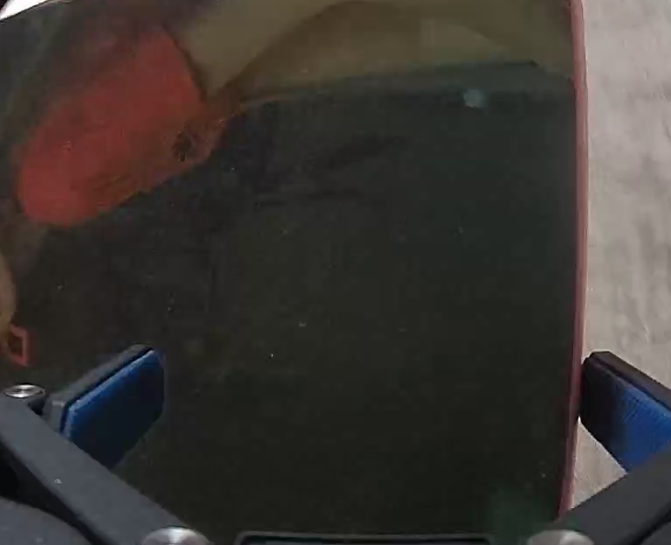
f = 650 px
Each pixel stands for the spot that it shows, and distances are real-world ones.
Give an estimate of the distance between the point at 384,440 and the point at 655,123. Use a full sentence.
Going straight from the point at 384,440 to the point at 655,123 covers 204 mm.
Looking at this photo, what's the depth of the point at 611,190? Use a full sentence.
The image puts the point at 611,190 at a depth of 247 mm.
Looking at this photo, what's the depth of the point at 655,123? Use a full sentence.
The estimated depth of the point at 655,123 from the camera is 248 mm.
Which one is closer to the lens, the point at 469,25 or the point at 143,513, in this image? Use a full sentence.
Between the point at 143,513 and the point at 469,25, the nearer to the camera turns out to be the point at 143,513.
Estimate the distance from the camera to the point at 384,440. Use a full sentence.
By my estimate, the point at 384,440 is 117 mm from the camera.
I'd like the distance from the camera to the point at 506,220. Use a full sentence.
The distance from the camera to the point at 506,220 is 109 mm.
How far back from the lens is the point at 205,113? Use a full sentence.
The point at 205,113 appears at a camera distance of 121 mm.
